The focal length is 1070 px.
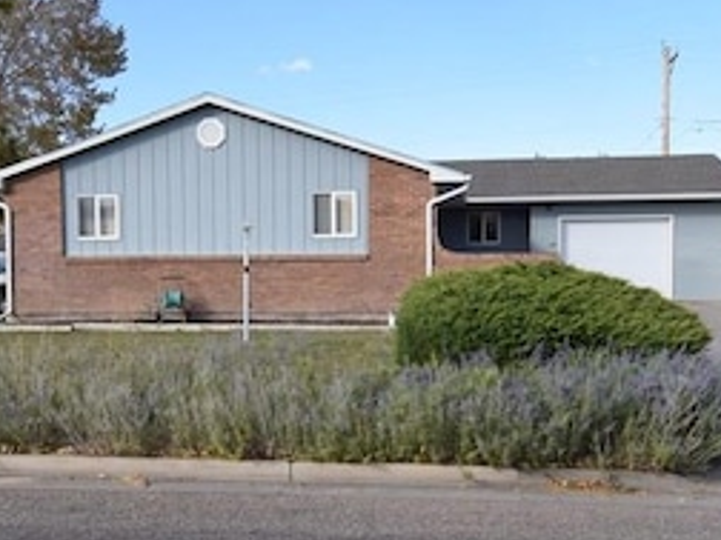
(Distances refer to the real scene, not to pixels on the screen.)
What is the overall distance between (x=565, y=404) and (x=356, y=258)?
1343cm

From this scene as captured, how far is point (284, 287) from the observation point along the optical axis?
69.4 ft

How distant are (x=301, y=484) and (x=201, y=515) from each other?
3.49 ft

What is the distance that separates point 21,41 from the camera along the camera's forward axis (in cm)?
3750

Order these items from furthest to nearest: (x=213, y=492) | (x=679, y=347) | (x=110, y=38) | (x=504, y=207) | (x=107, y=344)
(x=110, y=38) → (x=504, y=207) → (x=107, y=344) → (x=679, y=347) → (x=213, y=492)

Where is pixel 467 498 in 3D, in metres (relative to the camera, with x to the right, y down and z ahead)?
(0.72, 1.54, 7.15)

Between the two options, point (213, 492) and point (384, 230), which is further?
point (384, 230)

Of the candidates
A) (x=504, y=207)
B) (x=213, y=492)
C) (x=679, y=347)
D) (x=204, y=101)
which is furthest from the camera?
(x=504, y=207)

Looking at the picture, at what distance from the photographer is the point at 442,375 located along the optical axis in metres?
8.40

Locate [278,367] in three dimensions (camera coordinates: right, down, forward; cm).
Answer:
(-73, 87, 948)

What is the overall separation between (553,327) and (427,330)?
1.15 meters

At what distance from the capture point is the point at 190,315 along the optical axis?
69.4ft

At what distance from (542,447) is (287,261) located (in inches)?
544

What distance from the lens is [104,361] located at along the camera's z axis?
10.2 metres

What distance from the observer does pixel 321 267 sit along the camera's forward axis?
2112 centimetres

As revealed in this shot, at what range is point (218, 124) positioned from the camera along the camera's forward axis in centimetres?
2125

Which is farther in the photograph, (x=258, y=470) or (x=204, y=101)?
(x=204, y=101)

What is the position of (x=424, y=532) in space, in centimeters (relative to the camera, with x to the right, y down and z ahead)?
(38, 155, 625)

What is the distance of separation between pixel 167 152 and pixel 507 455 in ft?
49.5

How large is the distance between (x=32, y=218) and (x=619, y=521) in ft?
57.1

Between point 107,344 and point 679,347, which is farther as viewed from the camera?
point 107,344

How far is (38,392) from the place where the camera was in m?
8.62

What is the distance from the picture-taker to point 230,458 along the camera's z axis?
7957 millimetres
